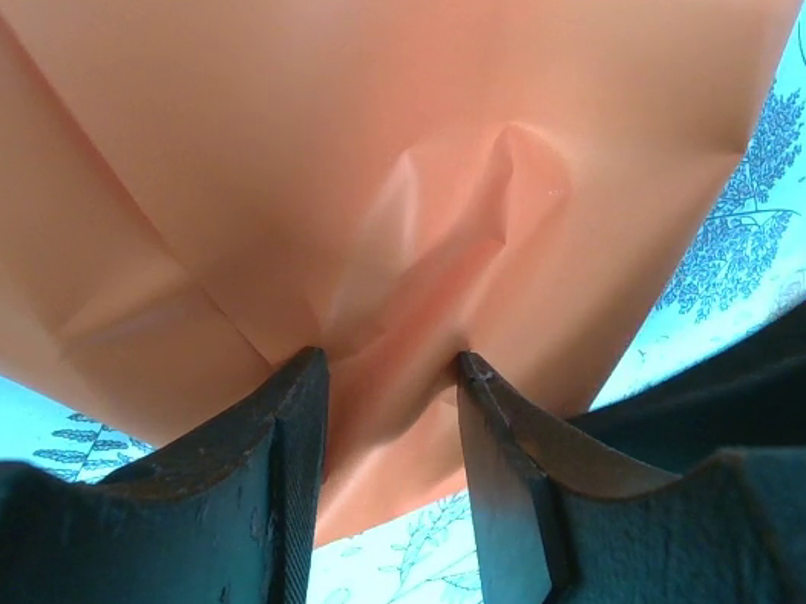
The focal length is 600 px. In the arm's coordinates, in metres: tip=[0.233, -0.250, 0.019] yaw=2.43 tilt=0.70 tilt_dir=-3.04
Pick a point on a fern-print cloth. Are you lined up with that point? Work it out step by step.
Fern-print cloth: at (797, 213)
Going straight down, the gripper lands at: (389, 360)
Offset right in the picture ≈ 0.193 m
Offset up in the picture ≈ 0.009 m
Picture right, in the arm's axes = (cos(yaw), sin(yaw)) = (cos(2.43), sin(2.43)) = (-0.757, 0.653)
Picture up, in the arm's axes = (-sin(yaw), cos(yaw)) = (-0.653, -0.757)
Move = offset right × picture right + offset up × picture up = 0.193 × (-0.757, 0.653) + 0.009 × (-0.653, -0.757) = (-0.152, 0.119) m
New position = tip + move = (0.233, -0.250) + (-0.152, 0.119) = (0.081, -0.131) m
Distance to move = √((-0.152)² + 0.119²) = 0.193 m
Lined up (within 0.02 m)? 0.193 ≥ 0.02, so no
